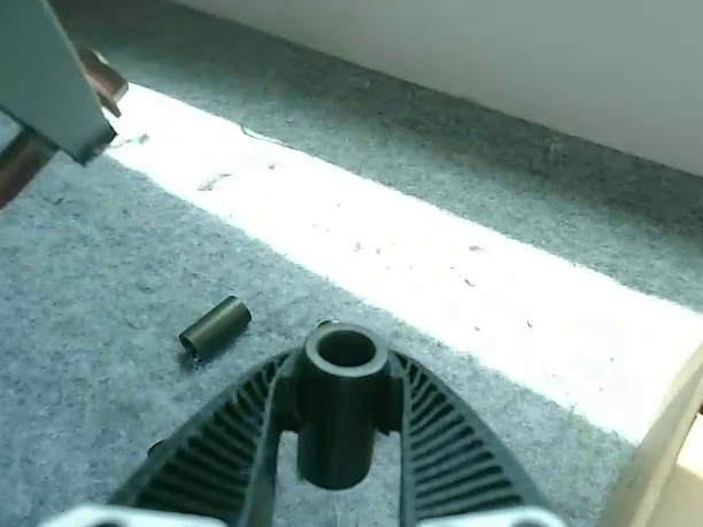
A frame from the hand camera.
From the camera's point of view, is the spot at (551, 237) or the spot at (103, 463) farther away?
The spot at (551, 237).
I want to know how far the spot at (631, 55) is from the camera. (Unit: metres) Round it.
About 0.38 m.
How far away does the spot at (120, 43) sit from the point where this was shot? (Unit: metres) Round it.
About 0.51 m.
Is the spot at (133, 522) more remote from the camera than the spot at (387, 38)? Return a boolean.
False
